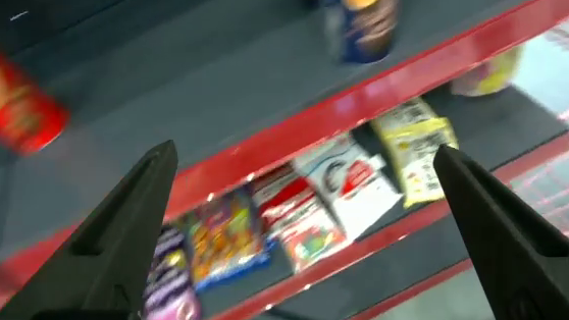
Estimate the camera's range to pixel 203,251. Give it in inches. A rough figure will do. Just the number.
28

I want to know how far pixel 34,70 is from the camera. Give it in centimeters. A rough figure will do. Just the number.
50

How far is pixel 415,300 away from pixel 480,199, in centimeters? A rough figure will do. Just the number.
107

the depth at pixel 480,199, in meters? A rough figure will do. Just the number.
0.10

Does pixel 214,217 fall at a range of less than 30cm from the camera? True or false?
False

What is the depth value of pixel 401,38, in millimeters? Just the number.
352

